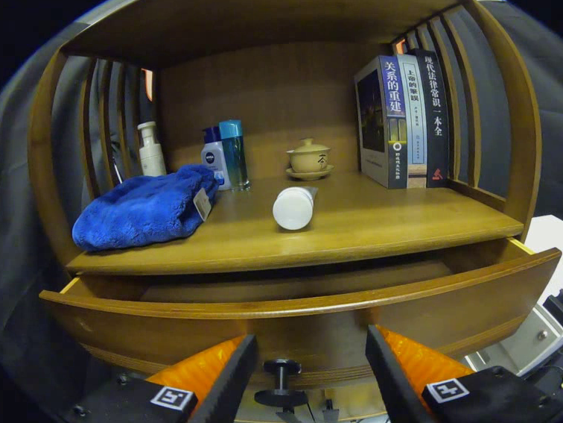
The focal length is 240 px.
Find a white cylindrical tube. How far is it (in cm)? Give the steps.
Pixel: (295, 207)
Opposite edges: (273, 204), (313, 211)
Size in the image = sqrt((313 - 273)**2 + (211 - 204)**2) = 41 px
Actual size ~ 3.8 cm
Depth = focal length * actual size / size in the image = 240 * 3.8 / 41 = 22.2 cm
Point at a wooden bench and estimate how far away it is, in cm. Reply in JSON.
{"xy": [390, 221], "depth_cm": 24.2}
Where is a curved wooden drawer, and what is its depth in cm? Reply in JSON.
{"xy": [301, 318], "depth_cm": 13.3}
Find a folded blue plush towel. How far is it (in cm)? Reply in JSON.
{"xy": [145, 210], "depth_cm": 22.1}
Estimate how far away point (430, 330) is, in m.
0.146
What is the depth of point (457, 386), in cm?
6.1
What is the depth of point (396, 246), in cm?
20.1
